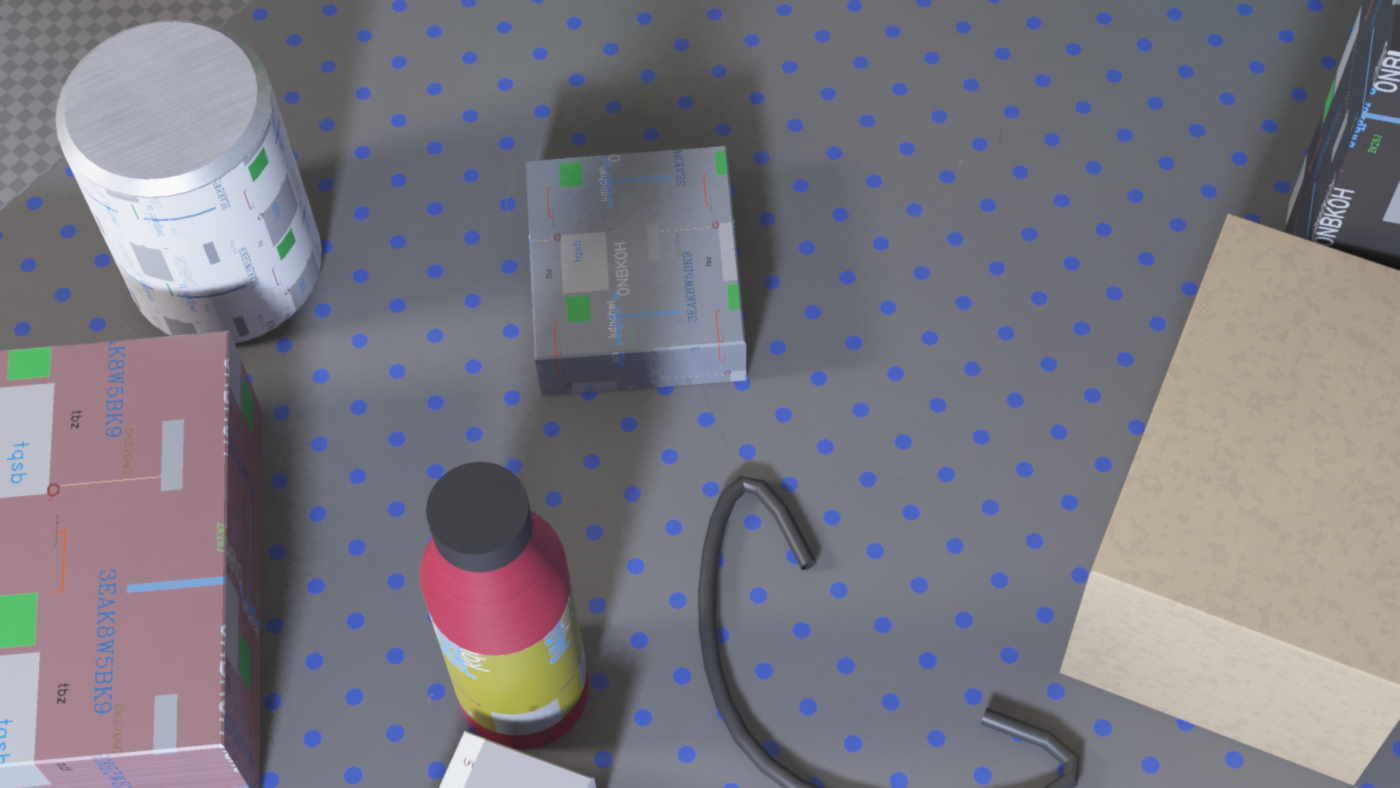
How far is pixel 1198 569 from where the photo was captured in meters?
0.718

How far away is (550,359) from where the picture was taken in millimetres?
827

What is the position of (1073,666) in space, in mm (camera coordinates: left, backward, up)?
(-128, -785, -93)

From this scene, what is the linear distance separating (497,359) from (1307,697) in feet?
1.044

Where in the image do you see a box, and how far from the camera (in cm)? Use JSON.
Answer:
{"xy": [634, 271], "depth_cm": 84.2}

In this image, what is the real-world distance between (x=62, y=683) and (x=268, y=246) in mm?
176

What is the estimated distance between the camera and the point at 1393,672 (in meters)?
0.700

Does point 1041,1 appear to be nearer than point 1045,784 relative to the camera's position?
No

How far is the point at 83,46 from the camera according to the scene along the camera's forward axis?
1.786 m

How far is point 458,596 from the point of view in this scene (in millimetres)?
688

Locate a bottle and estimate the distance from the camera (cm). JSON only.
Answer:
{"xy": [503, 608], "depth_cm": 68.9}

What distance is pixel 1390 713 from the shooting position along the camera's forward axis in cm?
71.6

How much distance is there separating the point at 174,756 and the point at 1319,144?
447mm

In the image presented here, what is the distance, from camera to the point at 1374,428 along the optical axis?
0.740 meters

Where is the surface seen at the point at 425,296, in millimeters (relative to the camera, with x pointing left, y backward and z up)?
(104, -874, 37)

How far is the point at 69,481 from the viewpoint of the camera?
0.773m

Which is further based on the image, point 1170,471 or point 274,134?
point 274,134

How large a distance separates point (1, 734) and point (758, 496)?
0.889 ft
